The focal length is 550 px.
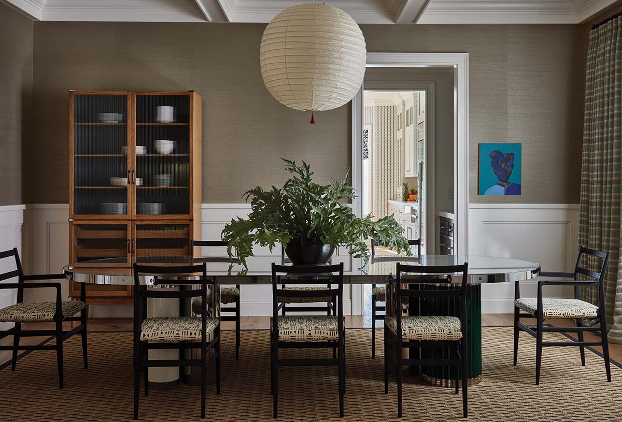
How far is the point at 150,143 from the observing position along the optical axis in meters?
5.05

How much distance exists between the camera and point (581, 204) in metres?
5.22

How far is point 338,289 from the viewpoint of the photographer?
2.96 metres

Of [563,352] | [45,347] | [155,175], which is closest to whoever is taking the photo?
[45,347]

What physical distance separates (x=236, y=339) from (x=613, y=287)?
3166mm

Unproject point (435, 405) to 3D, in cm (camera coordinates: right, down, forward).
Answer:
(71, 110, 310)

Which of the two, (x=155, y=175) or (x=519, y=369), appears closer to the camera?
(x=519, y=369)

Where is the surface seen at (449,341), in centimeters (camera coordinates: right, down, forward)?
(78, 73, 307)

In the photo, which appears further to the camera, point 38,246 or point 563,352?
point 38,246

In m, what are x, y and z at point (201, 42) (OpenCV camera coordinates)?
(-1.08, -1.66, 5.38)

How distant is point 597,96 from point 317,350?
134 inches

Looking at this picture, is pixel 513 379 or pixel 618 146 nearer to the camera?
pixel 513 379

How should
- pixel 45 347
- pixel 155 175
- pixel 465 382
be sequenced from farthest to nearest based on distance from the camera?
pixel 155 175 → pixel 45 347 → pixel 465 382

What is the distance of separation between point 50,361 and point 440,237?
4607 millimetres

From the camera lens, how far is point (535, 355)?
4.02 m

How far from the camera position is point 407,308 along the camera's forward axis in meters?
3.49

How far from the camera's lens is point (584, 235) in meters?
5.15

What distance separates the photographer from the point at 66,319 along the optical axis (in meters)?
3.55

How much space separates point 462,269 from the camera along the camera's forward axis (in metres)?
2.90

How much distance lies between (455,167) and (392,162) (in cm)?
617

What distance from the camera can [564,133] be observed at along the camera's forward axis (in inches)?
216

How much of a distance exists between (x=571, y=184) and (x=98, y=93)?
464cm

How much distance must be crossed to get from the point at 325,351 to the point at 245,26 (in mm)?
3231
